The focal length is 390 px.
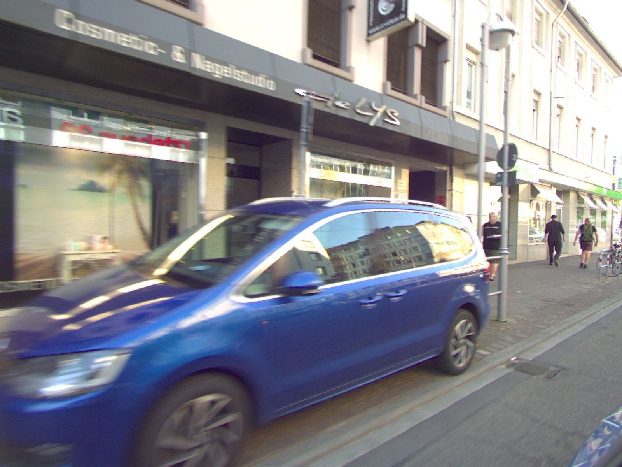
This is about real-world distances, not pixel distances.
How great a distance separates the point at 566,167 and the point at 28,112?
21.0 m

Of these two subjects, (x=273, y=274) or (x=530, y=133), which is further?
(x=530, y=133)

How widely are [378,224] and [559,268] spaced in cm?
1297

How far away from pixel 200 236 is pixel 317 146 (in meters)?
6.14

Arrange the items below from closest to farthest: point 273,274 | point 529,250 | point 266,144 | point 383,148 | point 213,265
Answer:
point 213,265
point 273,274
point 266,144
point 383,148
point 529,250

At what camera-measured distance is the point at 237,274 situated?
13.6ft

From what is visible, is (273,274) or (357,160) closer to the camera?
(273,274)

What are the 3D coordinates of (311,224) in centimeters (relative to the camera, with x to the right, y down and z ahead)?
(0, -6, 281)

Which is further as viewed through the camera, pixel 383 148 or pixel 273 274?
pixel 383 148

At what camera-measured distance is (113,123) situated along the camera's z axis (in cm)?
597

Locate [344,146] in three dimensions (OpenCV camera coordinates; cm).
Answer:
(74, -187, 862)

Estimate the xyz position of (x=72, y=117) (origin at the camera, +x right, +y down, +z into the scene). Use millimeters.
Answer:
(-3455, -1618, 5515)

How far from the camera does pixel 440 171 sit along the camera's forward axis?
11.8 m

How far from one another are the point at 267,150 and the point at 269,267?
457cm

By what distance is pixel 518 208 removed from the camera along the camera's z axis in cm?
1533

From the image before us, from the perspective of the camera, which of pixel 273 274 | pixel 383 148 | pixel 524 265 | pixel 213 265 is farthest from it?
pixel 524 265

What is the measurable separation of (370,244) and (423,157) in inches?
321

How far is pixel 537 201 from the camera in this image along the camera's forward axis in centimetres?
1769

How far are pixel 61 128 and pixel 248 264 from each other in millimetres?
3668

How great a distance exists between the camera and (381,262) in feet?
10.4

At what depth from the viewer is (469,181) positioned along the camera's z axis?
12529 millimetres

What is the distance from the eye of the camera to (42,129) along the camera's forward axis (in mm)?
4897

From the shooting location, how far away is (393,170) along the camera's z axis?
986 cm
